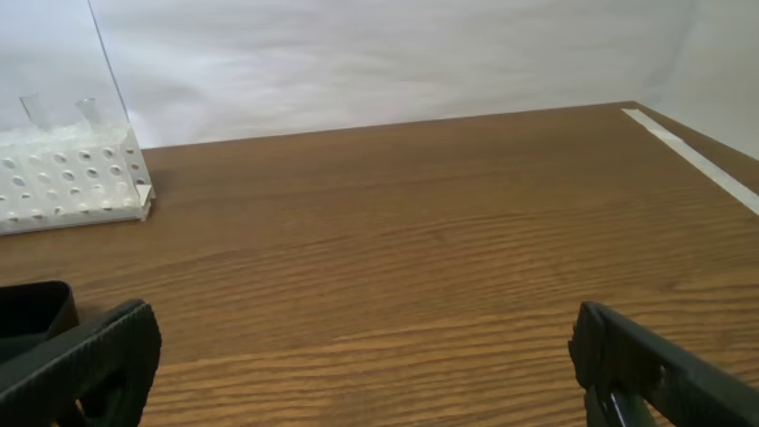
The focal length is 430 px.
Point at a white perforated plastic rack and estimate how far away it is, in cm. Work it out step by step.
Location: (53, 177)
Edges: (40, 128), (52, 226)
Span in the image = sqrt((52 - 40)^2 + (226 - 128)^2) = 99 px
Real span ≈ 10.1 cm
Distance = focal length * real span / span in the image = 430 * 10.1 / 99 = 43.9 cm
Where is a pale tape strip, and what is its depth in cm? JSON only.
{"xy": [757, 204], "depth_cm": 43.7}
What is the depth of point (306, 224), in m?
0.433
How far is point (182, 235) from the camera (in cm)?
42.4
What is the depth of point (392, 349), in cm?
30.0
